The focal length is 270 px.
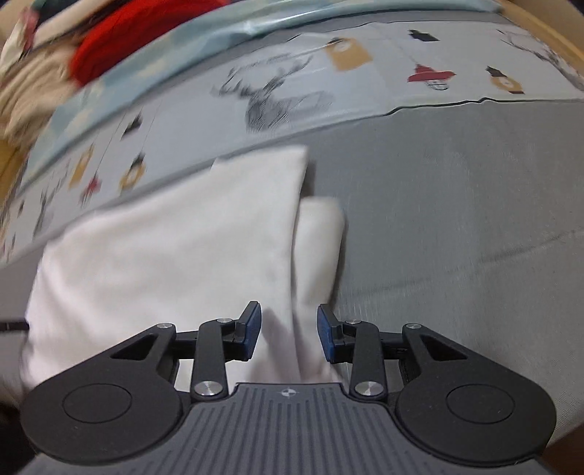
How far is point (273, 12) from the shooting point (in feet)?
1.776

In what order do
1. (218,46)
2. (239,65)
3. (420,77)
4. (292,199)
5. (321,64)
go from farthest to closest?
1. (218,46)
2. (239,65)
3. (321,64)
4. (420,77)
5. (292,199)

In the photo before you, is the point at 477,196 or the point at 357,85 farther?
the point at 357,85

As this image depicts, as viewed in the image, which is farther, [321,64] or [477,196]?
[321,64]

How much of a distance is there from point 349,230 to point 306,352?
4.58 inches

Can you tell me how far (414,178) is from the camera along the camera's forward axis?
236 millimetres

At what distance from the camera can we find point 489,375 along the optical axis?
0.052 m

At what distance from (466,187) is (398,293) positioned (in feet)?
0.413

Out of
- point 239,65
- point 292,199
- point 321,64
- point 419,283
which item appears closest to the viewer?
point 419,283

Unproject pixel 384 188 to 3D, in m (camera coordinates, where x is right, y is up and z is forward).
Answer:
(0.087, 0.054, 0.241)

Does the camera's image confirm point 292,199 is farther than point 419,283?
Yes

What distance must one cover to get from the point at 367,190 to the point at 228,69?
0.418 meters

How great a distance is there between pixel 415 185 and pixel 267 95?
262 millimetres

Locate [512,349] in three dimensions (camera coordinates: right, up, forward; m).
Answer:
(0.171, -0.080, 0.148)

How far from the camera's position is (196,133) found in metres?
0.373

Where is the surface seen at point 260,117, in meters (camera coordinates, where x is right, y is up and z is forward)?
(-0.042, 0.176, 0.344)

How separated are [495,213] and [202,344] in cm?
25.1

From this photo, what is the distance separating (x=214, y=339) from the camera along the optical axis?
0.269 ft

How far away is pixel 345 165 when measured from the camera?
265 millimetres

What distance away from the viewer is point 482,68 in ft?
0.938

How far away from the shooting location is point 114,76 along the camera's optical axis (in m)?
0.629

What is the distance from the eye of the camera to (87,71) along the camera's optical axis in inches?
23.46

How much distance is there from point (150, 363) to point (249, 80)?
468 millimetres
